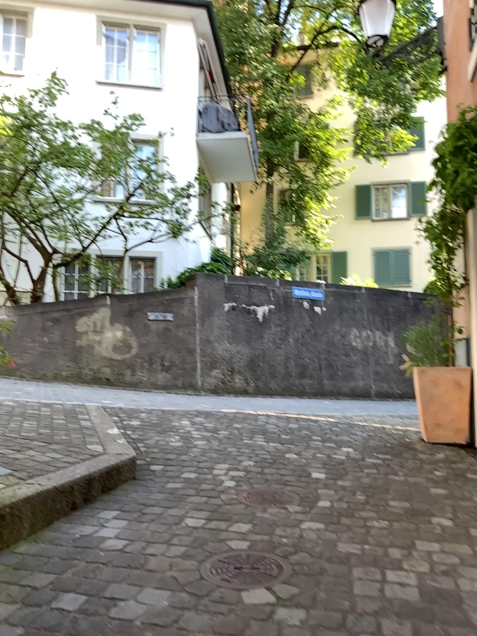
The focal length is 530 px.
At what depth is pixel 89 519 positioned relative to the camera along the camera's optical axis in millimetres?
2217

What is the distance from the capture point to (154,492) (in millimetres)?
2592

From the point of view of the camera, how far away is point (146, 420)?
4.48 m

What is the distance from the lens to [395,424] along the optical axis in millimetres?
4883

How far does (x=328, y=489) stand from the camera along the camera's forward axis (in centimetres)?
267

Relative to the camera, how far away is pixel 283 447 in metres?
3.65

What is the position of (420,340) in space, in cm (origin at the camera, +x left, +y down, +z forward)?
(-159, 21, 465)

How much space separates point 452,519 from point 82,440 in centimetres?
201

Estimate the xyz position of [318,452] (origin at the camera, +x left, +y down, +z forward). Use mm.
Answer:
(-525, 909, 3533)

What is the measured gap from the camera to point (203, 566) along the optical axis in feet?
5.77

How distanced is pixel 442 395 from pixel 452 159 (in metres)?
1.87

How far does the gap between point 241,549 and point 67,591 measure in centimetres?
61

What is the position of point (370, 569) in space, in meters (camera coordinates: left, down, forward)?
(-0.43, 0.83, 1.74)

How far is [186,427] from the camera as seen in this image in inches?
169

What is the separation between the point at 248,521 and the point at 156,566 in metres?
0.54

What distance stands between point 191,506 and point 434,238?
3.29m

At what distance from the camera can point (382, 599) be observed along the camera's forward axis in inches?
60.4
